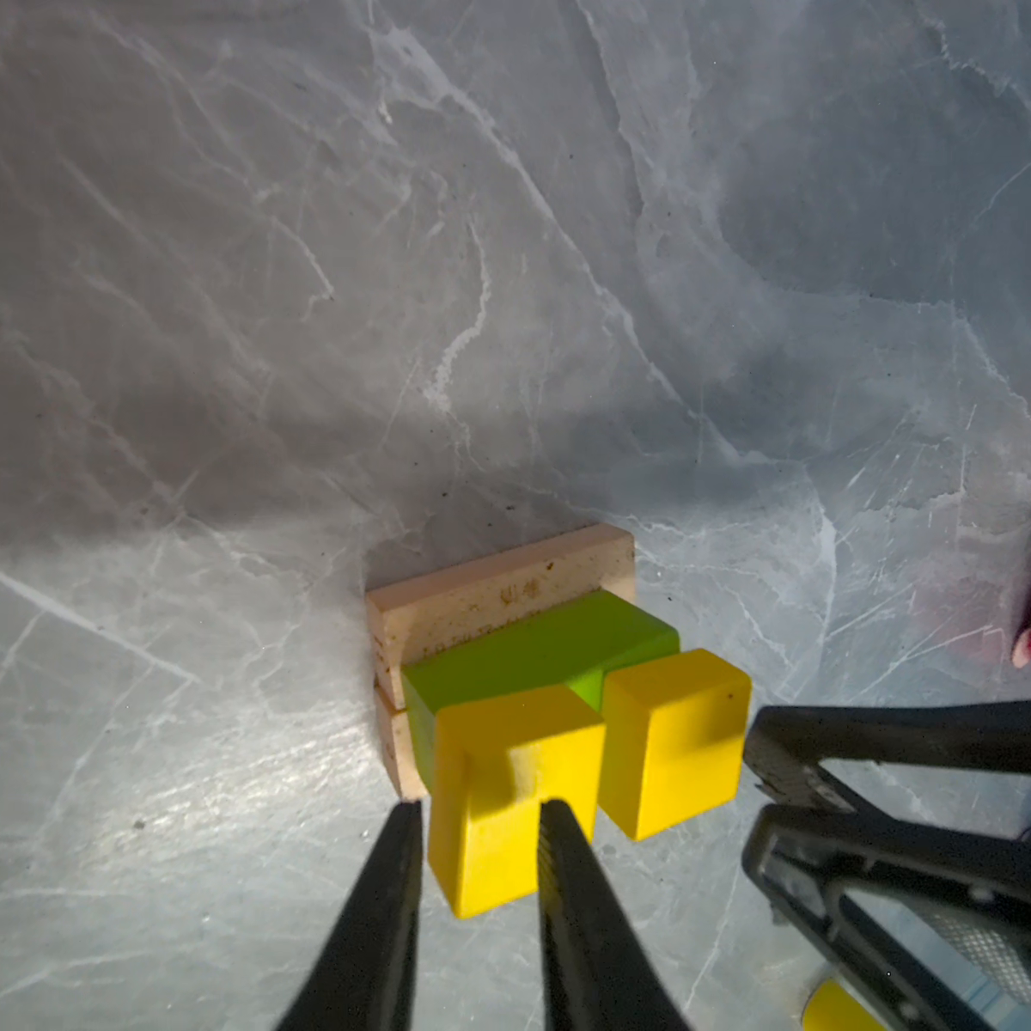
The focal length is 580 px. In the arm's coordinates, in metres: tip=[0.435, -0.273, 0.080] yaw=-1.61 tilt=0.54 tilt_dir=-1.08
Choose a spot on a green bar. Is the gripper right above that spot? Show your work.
Green bar: pixel (534, 650)
Going straight down, the gripper lands at: (465, 823)
Error right in the picture ≈ 0.033 m
Error up in the picture ≈ 0.009 m
Picture right, in the arm's axes = (cos(yaw), sin(yaw)) = (cos(-1.61), sin(-1.61)) = (-0.039, -0.999)
Picture up, in the arm's axes = (-sin(yaw), cos(yaw)) = (0.999, -0.039)
Move = error right × picture right + error up × picture up = 0.033 × (-0.039, -0.999) + 0.009 × (0.999, -0.039) = (0.008, -0.033) m
Goal = tip + move = (0.435, -0.273) + (0.008, -0.033) = (0.443, -0.306) m
Distance to move = √(0.008² + (-0.033)²) = 0.034 m
Lined up (within 0.02 m)? 0.034 ≥ 0.02, so no
